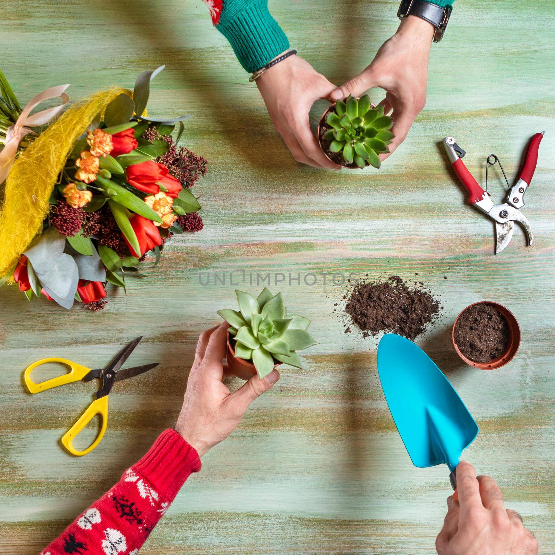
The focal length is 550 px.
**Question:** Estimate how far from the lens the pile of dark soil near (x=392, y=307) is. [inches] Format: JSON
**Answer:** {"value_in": 29.6}

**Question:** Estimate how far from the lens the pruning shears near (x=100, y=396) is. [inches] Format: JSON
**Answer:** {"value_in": 29.6}

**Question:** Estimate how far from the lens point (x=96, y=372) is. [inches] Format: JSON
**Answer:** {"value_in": 29.7}

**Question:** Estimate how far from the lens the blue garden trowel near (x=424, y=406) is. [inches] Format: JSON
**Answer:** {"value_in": 28.7}

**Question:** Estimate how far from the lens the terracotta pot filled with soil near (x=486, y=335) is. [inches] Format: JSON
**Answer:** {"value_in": 28.5}

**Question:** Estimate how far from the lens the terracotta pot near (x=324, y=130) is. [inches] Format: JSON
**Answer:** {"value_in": 26.2}

